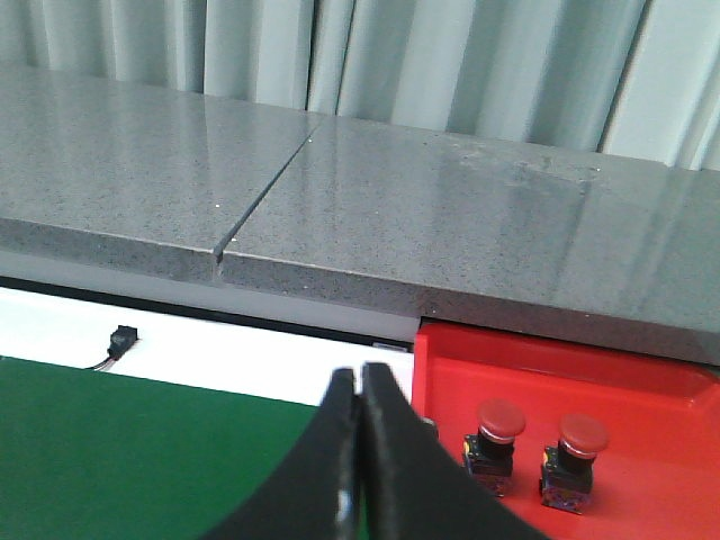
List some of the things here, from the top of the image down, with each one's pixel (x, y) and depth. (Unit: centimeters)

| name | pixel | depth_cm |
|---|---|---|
| gray stone slab | [98, 172] | 73.5 |
| gray stone slab | [587, 248] | 70.0 |
| small black connector | [124, 336] | 57.4 |
| dark green mat | [84, 455] | 36.6 |
| red tray | [658, 477] | 49.3 |

